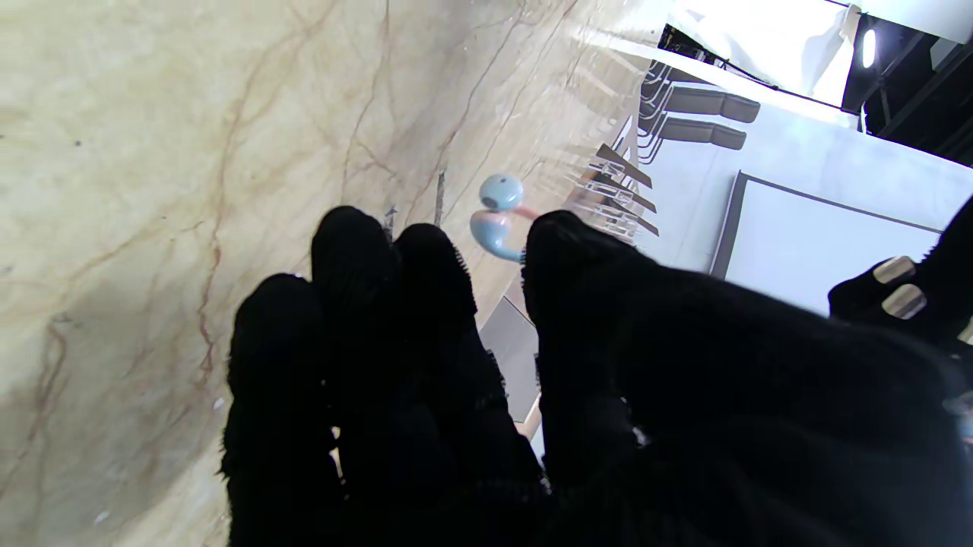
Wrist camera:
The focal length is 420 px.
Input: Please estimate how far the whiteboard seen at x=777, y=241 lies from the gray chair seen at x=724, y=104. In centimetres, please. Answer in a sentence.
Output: Going straight from the whiteboard seen at x=777, y=241 to the gray chair seen at x=724, y=104 covers 44.4 centimetres.
